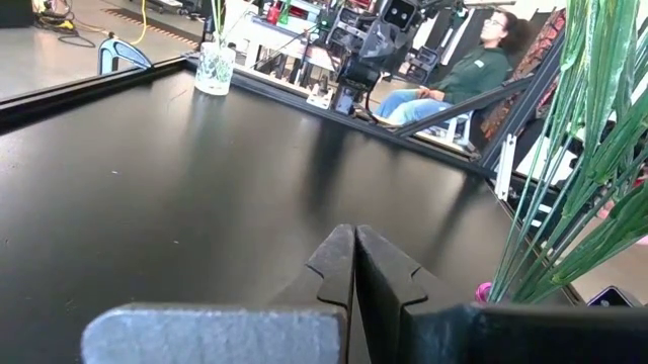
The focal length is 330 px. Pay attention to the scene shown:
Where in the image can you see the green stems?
(577, 152)

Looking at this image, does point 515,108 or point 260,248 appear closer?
point 260,248

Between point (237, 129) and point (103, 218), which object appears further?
point (237, 129)

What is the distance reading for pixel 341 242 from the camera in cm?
8.9

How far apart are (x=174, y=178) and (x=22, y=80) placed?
2.691 meters

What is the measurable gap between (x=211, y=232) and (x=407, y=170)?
16.42 inches

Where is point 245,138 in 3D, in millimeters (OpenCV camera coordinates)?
(-128, -75, 523)

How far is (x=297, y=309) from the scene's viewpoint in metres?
0.035

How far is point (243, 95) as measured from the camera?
0.686 metres

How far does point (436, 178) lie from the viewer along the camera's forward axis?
645 millimetres

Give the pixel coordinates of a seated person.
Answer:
(461, 75)

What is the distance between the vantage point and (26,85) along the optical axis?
2.156 meters

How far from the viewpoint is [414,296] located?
0.061 meters

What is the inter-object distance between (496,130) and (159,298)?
0.735 metres

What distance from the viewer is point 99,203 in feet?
1.006

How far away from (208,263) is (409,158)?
50.6 cm

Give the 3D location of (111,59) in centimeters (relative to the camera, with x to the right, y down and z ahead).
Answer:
(-38.9, -22.8, 58.9)

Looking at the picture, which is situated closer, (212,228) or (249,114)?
(212,228)

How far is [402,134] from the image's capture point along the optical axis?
2.463ft
